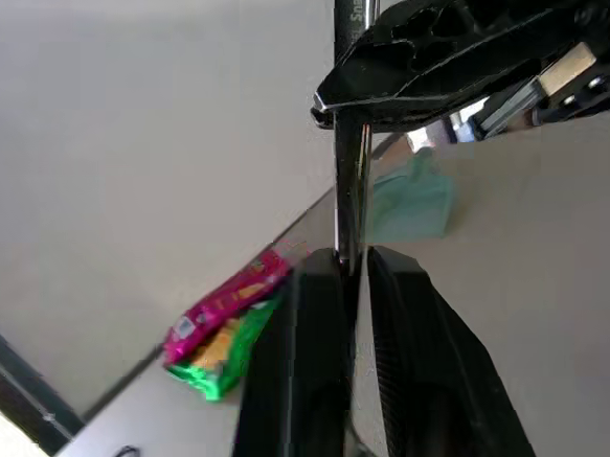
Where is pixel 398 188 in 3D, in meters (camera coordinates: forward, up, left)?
(0.661, 0.064, -0.151)

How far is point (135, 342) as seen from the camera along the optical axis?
2.177 feet

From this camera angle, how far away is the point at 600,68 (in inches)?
3.73

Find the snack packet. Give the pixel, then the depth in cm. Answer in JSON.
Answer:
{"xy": [226, 328], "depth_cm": 50.5}

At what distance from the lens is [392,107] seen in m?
0.09

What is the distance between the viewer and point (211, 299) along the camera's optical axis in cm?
57.2

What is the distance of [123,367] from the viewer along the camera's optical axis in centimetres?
66.5

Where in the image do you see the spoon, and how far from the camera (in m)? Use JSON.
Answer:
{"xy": [346, 132], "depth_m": 0.092}

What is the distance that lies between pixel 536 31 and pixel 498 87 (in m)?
0.01

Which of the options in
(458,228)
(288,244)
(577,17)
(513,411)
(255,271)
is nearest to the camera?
(513,411)

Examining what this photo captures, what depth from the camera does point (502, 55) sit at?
0.09 meters

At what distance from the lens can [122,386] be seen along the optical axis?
66.8cm

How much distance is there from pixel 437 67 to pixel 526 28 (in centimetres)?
2.5

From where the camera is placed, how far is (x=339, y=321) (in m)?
0.07

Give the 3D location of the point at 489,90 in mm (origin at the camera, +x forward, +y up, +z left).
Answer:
(99, 34, -45)

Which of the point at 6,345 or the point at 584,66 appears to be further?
the point at 6,345

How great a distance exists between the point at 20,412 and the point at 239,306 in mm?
398

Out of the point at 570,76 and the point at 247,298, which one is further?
the point at 247,298
